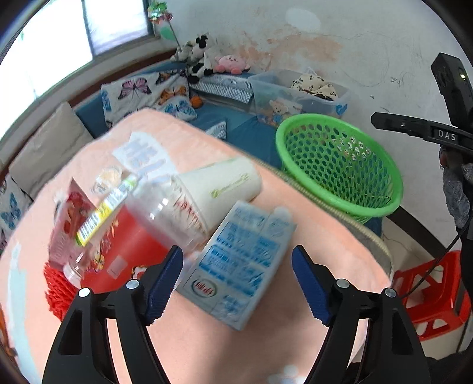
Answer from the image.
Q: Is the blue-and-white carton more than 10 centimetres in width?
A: No
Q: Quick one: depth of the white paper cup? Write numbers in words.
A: Eighteen centimetres
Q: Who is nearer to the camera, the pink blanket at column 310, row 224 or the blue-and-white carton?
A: The blue-and-white carton
